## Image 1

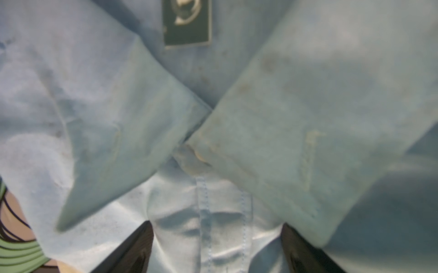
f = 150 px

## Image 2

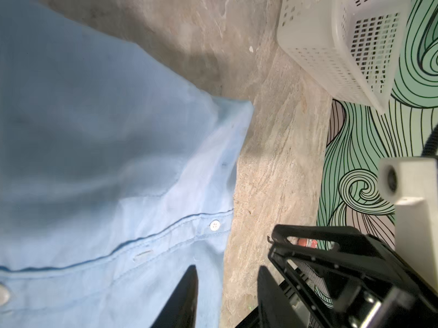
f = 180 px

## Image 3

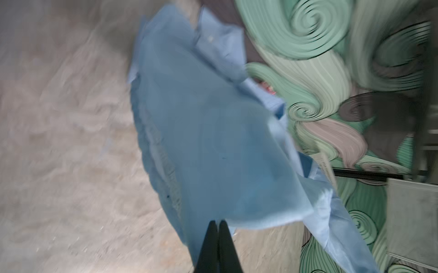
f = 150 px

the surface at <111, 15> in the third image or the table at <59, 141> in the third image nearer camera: The table at <59, 141> in the third image.
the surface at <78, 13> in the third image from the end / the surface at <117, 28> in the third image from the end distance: 0.019 m.
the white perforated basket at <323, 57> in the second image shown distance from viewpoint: 0.257 m.
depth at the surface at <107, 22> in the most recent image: 0.239 m.
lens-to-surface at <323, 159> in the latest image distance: 0.679 m.
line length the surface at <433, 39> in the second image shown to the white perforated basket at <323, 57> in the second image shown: 0.348 m.
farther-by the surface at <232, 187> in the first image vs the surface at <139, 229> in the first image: 0.023 m.
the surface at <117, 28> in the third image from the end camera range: 0.073 m.
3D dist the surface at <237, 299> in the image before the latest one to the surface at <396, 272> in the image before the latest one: 0.285 m.
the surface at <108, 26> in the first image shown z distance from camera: 0.073 m.
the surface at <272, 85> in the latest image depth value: 0.523 m.
